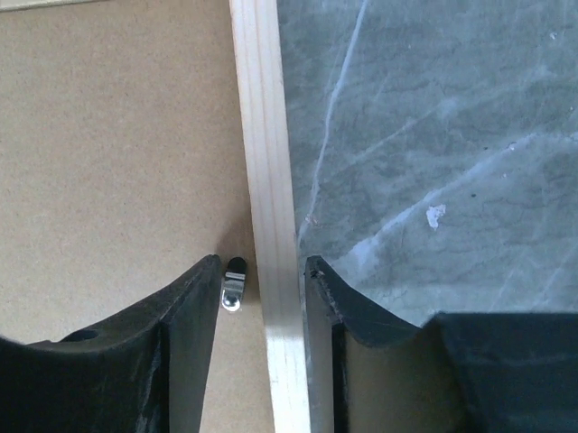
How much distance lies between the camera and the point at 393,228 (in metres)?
0.161

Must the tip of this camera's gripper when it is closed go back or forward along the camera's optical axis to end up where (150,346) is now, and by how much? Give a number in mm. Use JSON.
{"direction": "back", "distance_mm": 81}

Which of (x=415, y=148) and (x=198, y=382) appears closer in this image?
(x=198, y=382)

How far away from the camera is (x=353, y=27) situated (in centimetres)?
14.2

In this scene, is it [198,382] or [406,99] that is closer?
[198,382]

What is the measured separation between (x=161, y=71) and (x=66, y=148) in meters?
0.049

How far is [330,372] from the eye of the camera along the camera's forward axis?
77mm

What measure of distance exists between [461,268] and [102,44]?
0.167 m

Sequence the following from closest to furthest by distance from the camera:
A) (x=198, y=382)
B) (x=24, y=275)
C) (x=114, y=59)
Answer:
1. (x=198, y=382)
2. (x=114, y=59)
3. (x=24, y=275)

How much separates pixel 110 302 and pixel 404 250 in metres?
0.127

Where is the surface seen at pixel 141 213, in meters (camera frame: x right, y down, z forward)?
(-0.060, -0.001, 0.158)

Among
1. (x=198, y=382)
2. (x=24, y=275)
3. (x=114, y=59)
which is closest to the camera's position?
(x=198, y=382)

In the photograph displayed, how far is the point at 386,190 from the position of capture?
157mm

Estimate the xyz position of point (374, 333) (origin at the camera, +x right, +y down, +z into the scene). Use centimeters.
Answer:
(1.6, 2.2, 7.5)

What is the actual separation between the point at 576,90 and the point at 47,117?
20.3cm

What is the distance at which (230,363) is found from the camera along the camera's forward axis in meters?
0.174

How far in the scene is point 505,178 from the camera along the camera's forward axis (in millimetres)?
156

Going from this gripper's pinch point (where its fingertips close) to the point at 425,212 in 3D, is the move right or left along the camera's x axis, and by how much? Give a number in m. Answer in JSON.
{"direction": "right", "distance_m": 0.065}

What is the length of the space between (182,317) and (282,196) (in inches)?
2.60

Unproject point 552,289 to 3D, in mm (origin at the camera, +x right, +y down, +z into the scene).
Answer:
(111, 31, 167)

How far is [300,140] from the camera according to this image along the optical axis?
0.499ft

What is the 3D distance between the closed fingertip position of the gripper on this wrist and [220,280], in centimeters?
1.9

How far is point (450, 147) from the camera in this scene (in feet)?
0.502

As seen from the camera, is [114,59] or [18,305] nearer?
[114,59]

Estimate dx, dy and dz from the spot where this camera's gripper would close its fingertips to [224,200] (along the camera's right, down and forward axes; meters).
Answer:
(-0.016, -0.024, 0.007)

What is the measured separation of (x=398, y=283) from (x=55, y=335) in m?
0.153

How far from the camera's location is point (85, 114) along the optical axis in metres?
0.149
